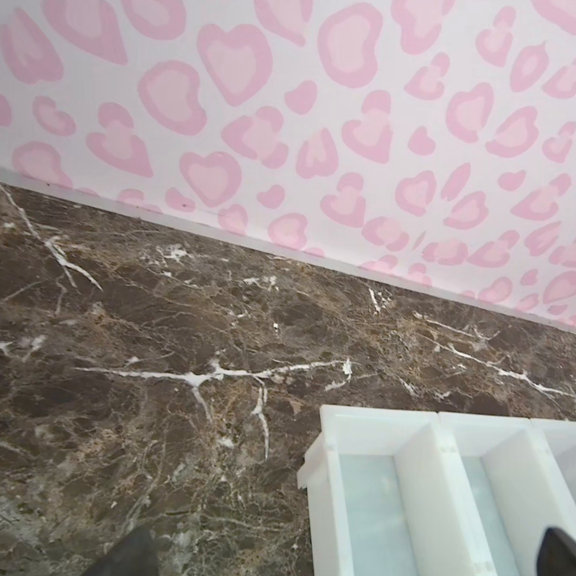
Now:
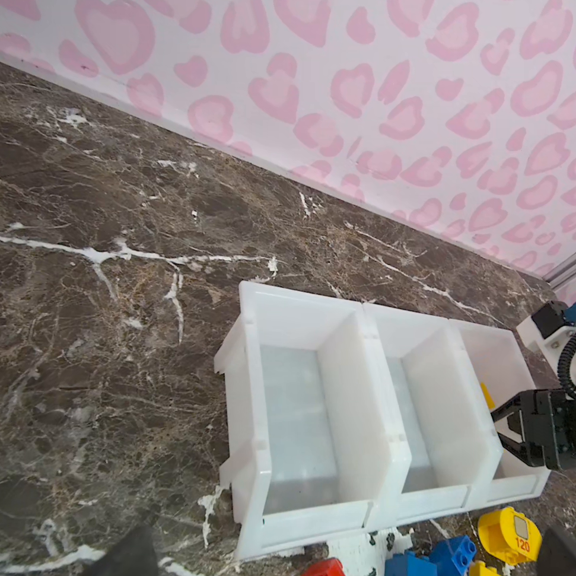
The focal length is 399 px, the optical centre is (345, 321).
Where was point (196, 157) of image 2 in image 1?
[276, 270]
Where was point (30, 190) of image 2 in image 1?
[143, 325]
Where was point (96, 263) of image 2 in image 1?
[195, 386]
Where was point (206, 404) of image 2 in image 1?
[290, 521]
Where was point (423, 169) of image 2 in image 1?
[490, 252]
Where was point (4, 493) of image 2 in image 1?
out of view
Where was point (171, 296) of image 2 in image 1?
[258, 412]
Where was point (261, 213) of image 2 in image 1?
[335, 315]
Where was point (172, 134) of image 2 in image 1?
[255, 252]
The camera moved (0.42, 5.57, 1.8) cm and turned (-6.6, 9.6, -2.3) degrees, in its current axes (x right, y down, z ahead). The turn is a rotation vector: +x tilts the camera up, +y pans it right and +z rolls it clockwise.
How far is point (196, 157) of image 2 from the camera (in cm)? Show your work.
In image 1: (276, 270)
Lens distortion: small, but non-square pixels can throw off triangulation
Depth: about 47.5 cm
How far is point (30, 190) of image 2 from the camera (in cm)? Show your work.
In image 1: (143, 325)
Lens distortion: small, but non-square pixels can throw off triangulation
Depth: about 34.3 cm
